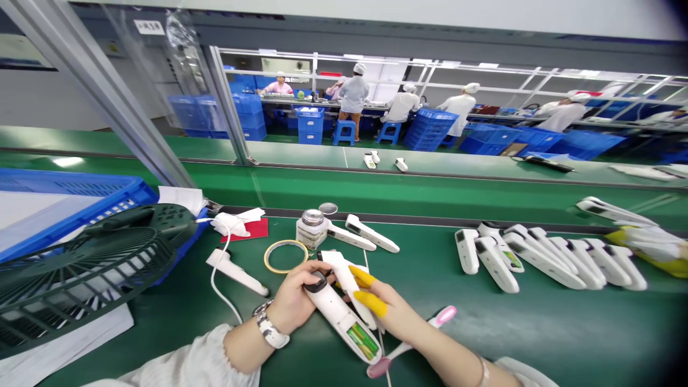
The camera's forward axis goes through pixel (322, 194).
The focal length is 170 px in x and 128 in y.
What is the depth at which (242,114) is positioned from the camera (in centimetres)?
260.2

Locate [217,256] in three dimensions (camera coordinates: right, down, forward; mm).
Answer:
(-197, 154, 315)

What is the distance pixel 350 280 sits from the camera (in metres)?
0.26

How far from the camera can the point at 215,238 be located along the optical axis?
1.258 feet

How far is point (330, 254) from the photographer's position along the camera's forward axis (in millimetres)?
281

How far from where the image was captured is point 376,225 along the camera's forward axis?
0.48 meters

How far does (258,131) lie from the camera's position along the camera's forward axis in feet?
9.71

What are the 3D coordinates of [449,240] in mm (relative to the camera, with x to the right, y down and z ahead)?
(328, 157, 434)

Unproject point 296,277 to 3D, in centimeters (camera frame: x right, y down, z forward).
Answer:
(-3.5, 14.9, 23.0)

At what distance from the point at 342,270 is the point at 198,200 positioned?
14.61 inches

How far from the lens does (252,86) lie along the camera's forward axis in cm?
362.0

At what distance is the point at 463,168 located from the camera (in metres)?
0.81

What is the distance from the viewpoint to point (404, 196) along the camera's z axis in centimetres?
70.0

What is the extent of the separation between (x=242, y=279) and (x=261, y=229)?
15.0cm

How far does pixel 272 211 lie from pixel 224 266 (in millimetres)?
203

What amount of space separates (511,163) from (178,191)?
1.60 m
